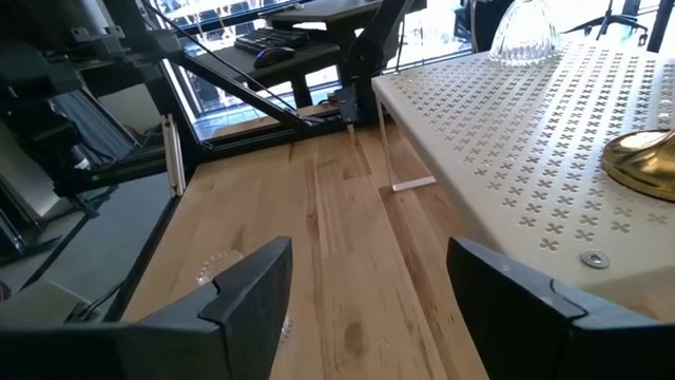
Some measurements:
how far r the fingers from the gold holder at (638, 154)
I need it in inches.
6.1
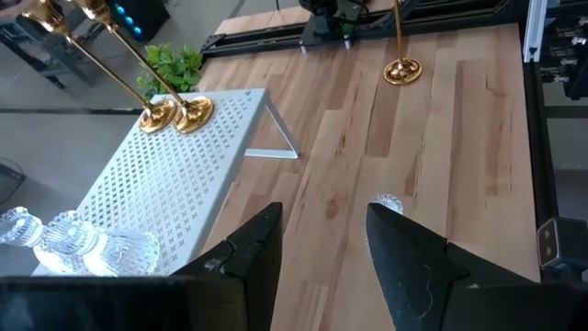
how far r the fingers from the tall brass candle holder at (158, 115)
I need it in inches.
16.8
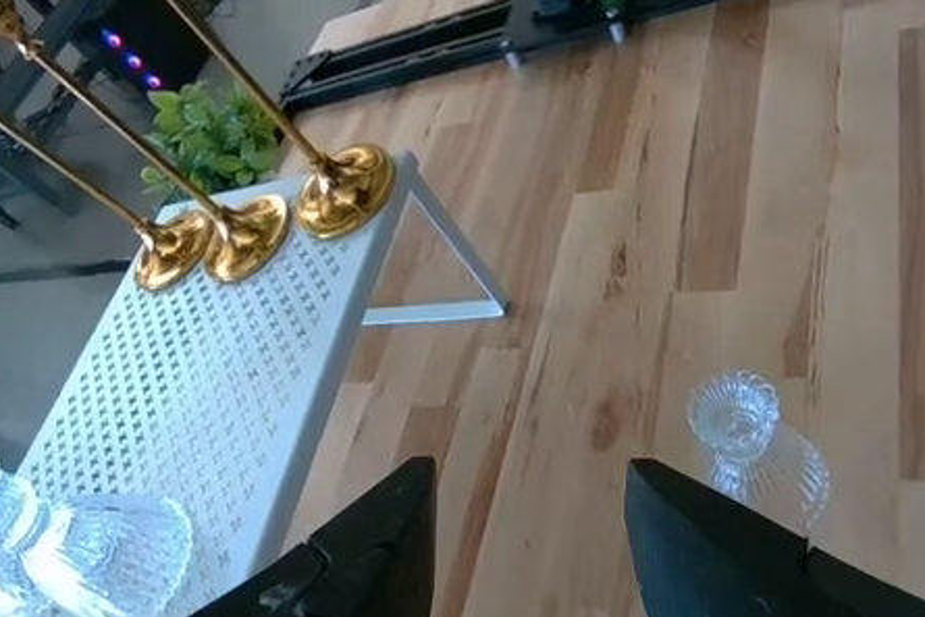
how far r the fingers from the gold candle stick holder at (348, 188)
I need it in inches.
12.4
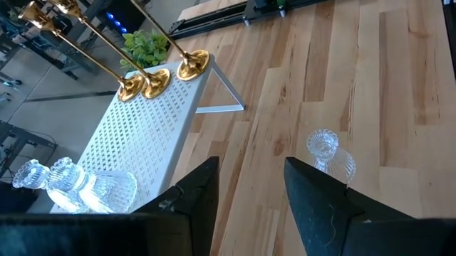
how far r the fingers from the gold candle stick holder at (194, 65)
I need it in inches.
12.4
